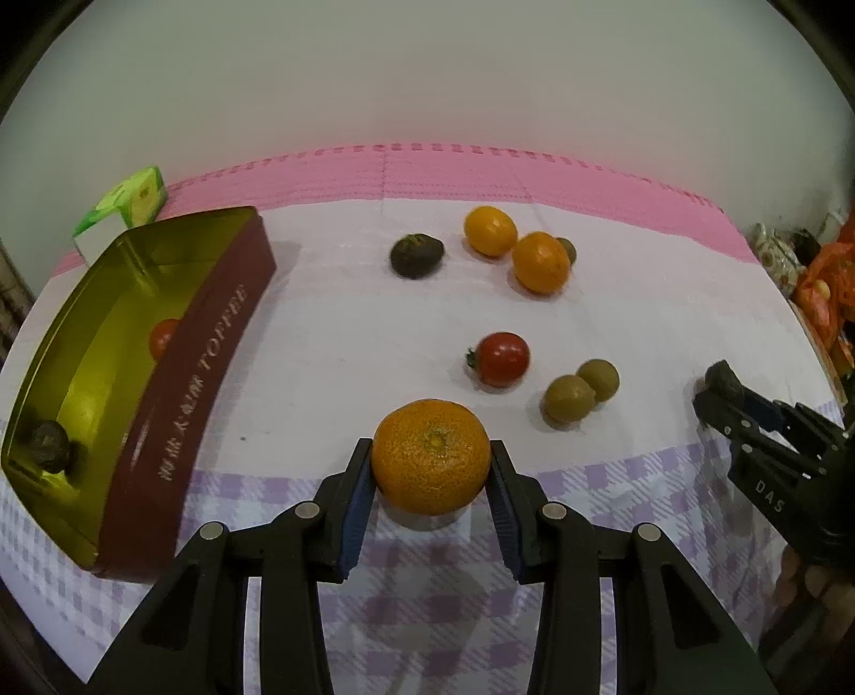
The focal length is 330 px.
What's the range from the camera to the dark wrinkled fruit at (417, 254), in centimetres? Depth: 20.2 centimetres.
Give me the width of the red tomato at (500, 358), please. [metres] 0.029 metres
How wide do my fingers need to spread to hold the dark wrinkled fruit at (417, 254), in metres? Approximately 0.032 metres.
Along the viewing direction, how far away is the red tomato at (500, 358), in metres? I'd say 0.155 metres.
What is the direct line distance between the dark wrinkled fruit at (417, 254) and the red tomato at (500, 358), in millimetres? Looks like 92 millimetres.
